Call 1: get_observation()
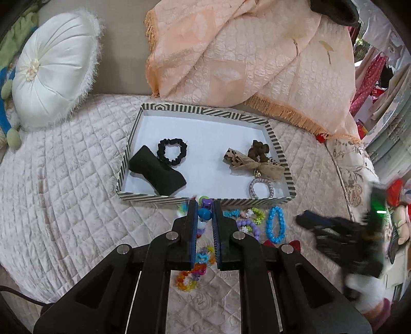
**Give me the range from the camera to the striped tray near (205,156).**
~32.2 cm

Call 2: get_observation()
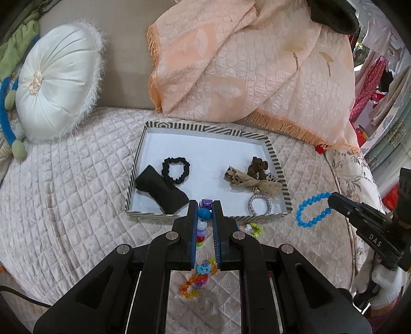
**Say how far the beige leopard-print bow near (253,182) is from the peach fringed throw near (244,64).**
~30.5 cm

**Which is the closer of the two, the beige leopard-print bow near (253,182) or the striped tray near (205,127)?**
the beige leopard-print bow

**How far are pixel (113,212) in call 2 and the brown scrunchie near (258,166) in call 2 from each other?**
~32.2 cm

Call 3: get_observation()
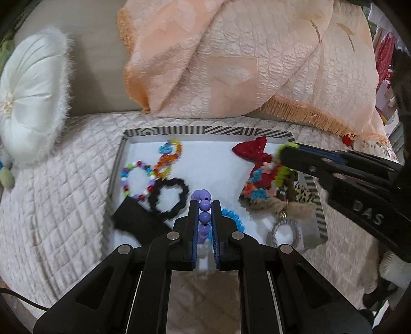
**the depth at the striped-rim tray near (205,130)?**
~27.7 cm

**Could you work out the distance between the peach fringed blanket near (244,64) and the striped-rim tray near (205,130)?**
~15.2 cm

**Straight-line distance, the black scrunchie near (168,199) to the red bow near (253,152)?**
~16.4 cm

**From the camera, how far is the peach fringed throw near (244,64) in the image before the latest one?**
~34.3 cm

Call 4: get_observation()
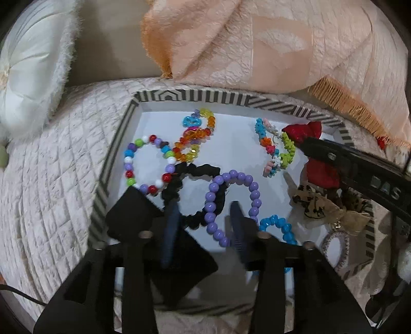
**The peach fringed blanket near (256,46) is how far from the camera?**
~18.2 cm

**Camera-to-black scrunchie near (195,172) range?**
~15.7 cm

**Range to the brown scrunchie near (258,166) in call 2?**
~35.3 cm

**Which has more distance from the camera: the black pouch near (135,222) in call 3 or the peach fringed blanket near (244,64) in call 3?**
the peach fringed blanket

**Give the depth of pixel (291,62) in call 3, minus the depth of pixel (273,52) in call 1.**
-8.9 cm

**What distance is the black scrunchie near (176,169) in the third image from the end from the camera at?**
~33.4 cm

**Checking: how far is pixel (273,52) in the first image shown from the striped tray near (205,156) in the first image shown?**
~33.7 cm

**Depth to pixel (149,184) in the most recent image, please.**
~15.7 cm

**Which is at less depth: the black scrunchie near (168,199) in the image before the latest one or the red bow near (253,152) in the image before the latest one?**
the black scrunchie

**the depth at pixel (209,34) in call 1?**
~28.7 cm

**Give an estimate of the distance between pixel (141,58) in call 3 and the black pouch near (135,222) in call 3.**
~26.8 cm

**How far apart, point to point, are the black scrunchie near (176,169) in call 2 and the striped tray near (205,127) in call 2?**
~13.2 cm

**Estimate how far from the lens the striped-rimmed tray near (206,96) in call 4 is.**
~18.4 cm

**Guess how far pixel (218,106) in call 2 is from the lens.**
~41.7 cm

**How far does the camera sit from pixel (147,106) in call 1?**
~33.7 cm

